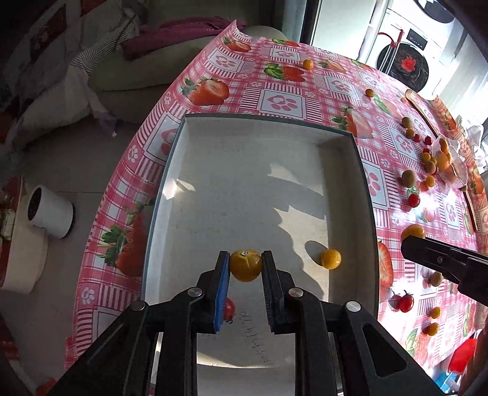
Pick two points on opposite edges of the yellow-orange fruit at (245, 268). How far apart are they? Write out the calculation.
Real size ≈ 2.1 cm
Opposite edges: (245, 249), (245, 282)
Size in pixels = 282 - 249 = 33 px
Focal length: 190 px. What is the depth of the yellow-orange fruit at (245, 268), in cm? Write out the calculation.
Depth = focal length * real size / size in pixels = 190 * 2.1 / 33 = 12.1 cm
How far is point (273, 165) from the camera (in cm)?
21.0
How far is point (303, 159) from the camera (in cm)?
21.5
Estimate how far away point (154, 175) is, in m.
0.20
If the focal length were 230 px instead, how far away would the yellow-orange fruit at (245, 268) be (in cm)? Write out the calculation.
Depth = focal length * real size / size in pixels = 230 * 2.1 / 33 = 14.6 cm
